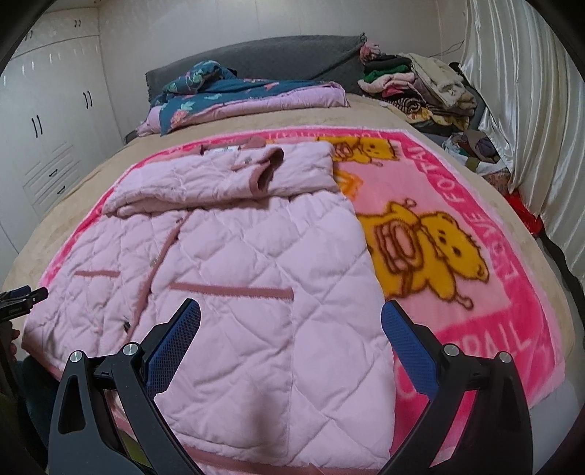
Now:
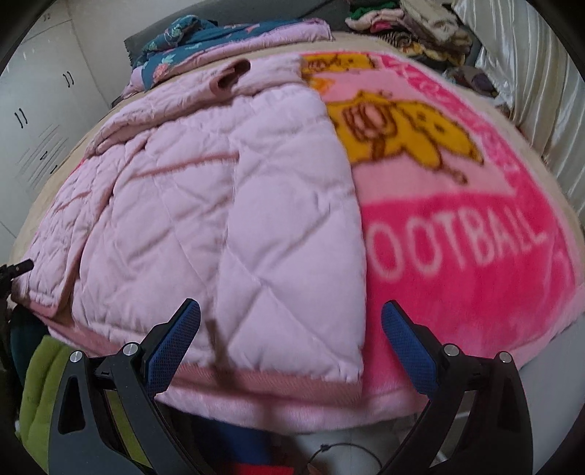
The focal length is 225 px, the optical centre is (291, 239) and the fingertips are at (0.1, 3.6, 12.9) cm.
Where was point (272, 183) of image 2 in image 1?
[327, 331]
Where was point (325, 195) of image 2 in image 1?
[370, 345]
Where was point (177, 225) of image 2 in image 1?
[245, 363]
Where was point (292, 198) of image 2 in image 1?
[347, 350]
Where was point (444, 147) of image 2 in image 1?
[458, 274]
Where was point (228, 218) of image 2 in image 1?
[292, 361]
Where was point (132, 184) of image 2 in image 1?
[176, 293]
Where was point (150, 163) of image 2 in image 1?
[192, 270]
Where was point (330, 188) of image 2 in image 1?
[373, 339]
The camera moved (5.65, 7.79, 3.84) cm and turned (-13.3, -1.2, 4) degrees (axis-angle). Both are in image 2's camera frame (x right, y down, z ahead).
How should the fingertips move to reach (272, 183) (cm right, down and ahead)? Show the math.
In image 1: (327, 331)
Lens distortion: too large to triangulate
Depth by eye ≈ 16.2 cm
Right of the camera ≈ -1.4 cm
Down from the camera ≈ -4.2 cm
Offset = (right, down, depth) - fingertips = (-1.4, -4.2, 16.2) - (0.1, 3.6, 12.9) = (-1.5, -7.8, 3.3) cm
Would closing now pinch that exact spot? no
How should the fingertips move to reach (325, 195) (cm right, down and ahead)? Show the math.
In image 1: (370, 345)
Lens distortion: too large to triangulate
Depth by eye ≈ 15.0 cm
Right of the camera = (x - centre x) * depth / focal length = (325 - 291) * 15.0 / 225 = 2.3 cm
Down from the camera = (y - centre y) * depth / focal length = (195 - 239) * 15.0 / 225 = -2.9 cm
Offset = (right, down, depth) - fingertips = (2.3, -2.9, 15.0) - (0.1, 3.6, 12.9) = (2.2, -6.5, 2.1) cm
Would closing now pinch that exact spot? no
